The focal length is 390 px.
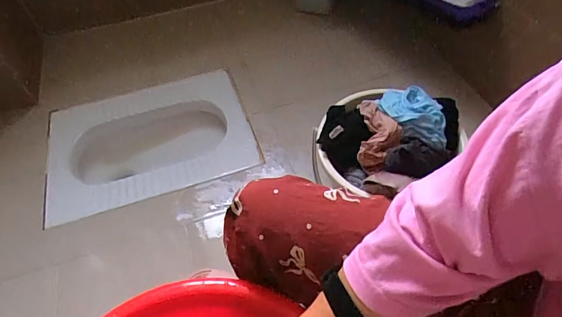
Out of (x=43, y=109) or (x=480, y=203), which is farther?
(x=43, y=109)

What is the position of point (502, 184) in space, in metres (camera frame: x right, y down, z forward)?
(0.144, 0.017, 0.256)

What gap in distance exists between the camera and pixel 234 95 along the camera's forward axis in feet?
3.779

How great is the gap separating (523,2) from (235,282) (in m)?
1.008

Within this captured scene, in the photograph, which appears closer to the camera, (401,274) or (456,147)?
(401,274)

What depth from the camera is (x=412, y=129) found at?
2.331 ft

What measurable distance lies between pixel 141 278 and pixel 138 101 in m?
0.524

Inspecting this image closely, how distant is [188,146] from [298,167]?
415 mm

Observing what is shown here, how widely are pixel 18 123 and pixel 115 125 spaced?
26.2cm

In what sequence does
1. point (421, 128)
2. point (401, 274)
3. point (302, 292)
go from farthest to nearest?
point (421, 128)
point (302, 292)
point (401, 274)

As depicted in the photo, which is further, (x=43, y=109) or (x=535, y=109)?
(x=43, y=109)

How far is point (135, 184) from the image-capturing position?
104.3 cm

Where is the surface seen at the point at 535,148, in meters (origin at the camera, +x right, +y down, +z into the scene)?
(0.152, -0.006, 0.236)

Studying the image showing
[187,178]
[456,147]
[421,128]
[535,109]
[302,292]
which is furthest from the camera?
[187,178]

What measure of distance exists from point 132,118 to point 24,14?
375 millimetres

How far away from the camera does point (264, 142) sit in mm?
1086

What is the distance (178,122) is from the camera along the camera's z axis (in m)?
1.211

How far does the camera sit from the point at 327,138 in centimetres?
76.3

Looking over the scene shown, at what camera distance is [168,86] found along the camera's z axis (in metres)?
1.219

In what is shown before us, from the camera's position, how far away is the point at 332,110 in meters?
0.806

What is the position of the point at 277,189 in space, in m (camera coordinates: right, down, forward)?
(-0.004, 0.035, 0.441)

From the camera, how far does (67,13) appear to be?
1.069m

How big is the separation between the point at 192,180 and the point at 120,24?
47.8 cm
